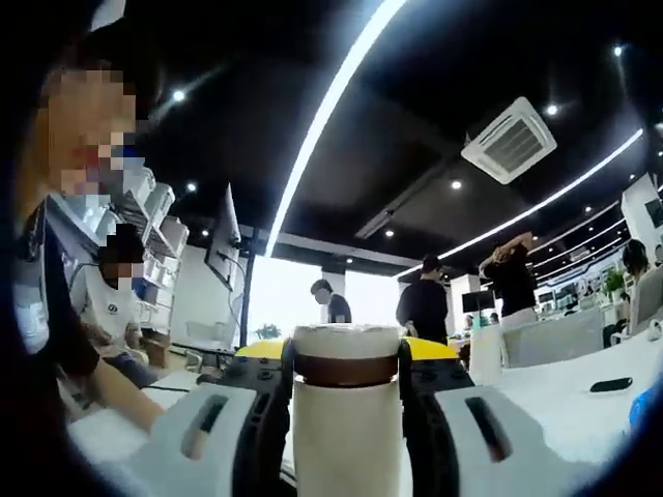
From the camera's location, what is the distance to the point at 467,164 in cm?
244.6

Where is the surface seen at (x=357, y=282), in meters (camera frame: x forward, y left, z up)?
(5.499, -0.392, -1.033)

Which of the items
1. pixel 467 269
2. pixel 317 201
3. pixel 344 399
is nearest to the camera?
pixel 344 399

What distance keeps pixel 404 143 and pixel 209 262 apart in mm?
2385

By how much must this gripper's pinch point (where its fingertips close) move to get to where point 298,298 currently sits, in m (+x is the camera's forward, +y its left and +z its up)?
(4.627, 0.995, -1.234)

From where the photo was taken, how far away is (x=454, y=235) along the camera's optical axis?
162.61 inches

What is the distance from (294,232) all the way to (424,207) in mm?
2502

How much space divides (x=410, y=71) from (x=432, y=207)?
2297 millimetres

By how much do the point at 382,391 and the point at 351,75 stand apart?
1781 millimetres

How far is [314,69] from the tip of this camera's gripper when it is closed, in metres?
2.197

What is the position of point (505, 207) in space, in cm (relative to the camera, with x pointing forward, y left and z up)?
(312.5, -293.3, 61.4)

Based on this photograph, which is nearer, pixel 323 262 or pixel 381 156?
pixel 381 156

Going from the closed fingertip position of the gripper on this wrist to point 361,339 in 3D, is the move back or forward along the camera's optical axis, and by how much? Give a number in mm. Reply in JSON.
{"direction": "back", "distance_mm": 37}

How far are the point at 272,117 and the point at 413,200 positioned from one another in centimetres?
235.5

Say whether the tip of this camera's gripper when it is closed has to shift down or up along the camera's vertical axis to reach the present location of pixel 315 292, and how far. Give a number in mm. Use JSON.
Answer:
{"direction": "down", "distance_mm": 575}

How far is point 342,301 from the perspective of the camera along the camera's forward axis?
8.049 feet

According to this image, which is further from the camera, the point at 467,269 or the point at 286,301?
the point at 467,269

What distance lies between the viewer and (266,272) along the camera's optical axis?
185.00 inches

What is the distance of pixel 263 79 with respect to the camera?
159.1 centimetres

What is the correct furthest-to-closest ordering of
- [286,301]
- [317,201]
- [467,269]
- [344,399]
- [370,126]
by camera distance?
[467,269]
[286,301]
[317,201]
[370,126]
[344,399]

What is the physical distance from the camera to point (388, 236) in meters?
4.333

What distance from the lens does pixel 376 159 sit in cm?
260.4

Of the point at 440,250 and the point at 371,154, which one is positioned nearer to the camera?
the point at 371,154

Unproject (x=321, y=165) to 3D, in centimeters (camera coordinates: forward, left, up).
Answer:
(272.8, 27.2, 99.8)

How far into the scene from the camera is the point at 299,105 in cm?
190.2

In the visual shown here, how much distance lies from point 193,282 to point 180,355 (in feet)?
5.861

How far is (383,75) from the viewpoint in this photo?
1.574m
